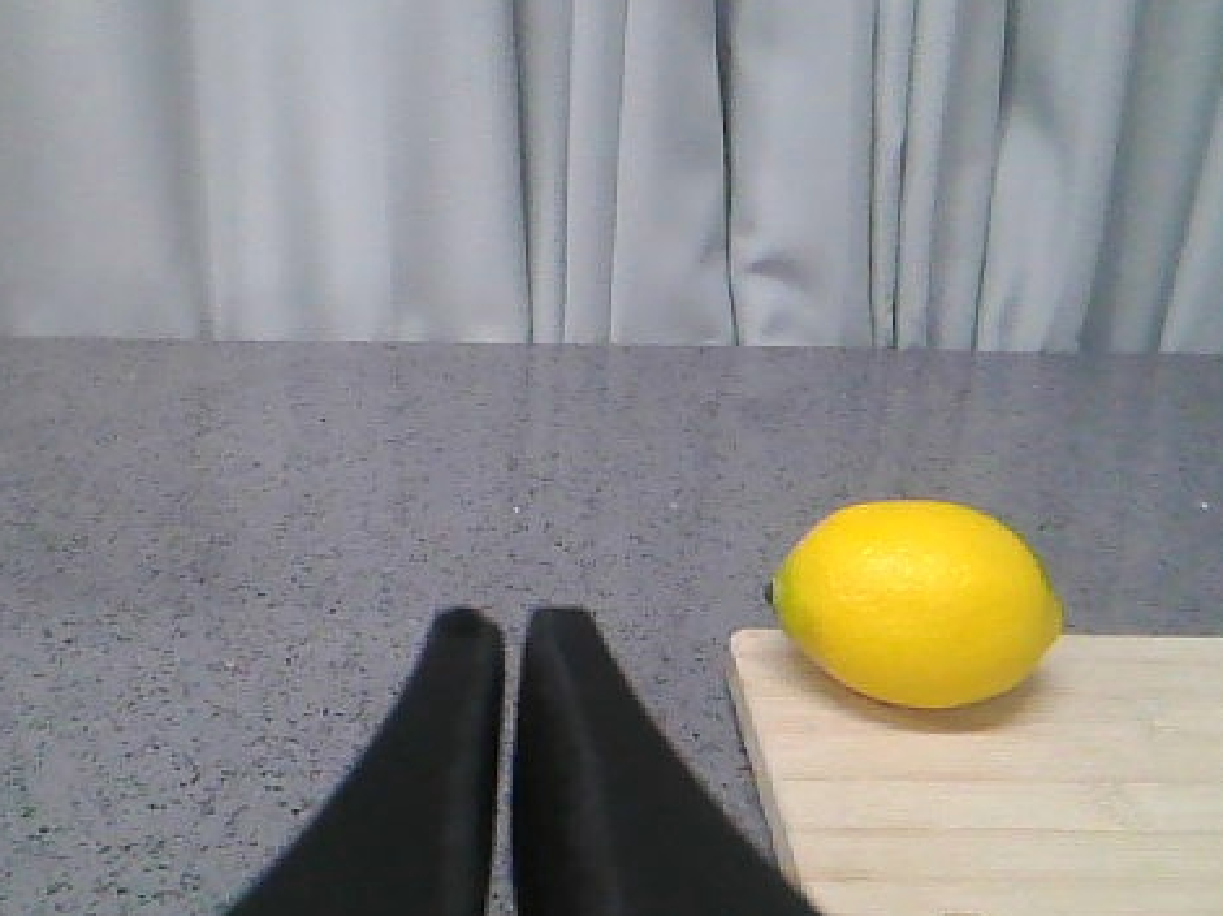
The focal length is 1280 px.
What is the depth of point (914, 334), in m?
0.774
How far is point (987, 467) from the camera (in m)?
0.633
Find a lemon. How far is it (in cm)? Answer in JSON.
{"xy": [919, 599], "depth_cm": 39.8}
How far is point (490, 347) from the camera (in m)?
0.759
